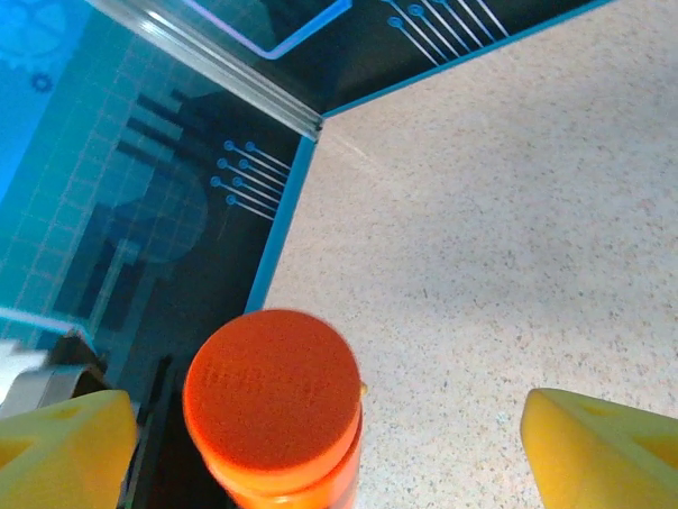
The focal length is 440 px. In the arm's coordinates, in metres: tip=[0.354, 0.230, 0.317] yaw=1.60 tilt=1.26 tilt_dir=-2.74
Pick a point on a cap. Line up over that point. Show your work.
Cap: at (272, 391)
Where the gripper would land: right of the picture
Offset right in the picture ≈ -0.032 m
Offset up in the picture ≈ 0.014 m
Picture right, in the arm's axes = (cos(yaw), sin(yaw)) = (cos(1.60), sin(1.60)) = (-0.029, 1.000)
Picture up, in the arm's axes = (-sin(yaw), cos(yaw)) = (-1.000, -0.029)
Move = offset right × picture right + offset up × picture up = -0.032 × (-0.029, 1.000) + 0.014 × (-1.000, -0.029) = (-0.013, -0.032) m
New position = tip + move = (0.354, 0.230) + (-0.013, -0.032) = (0.341, 0.198) m
Distance to move = √((-0.013)² + (-0.032)²) = 0.035 m
Lined up before the move (within 0.02 m)? 0.035 ≥ 0.02, so no
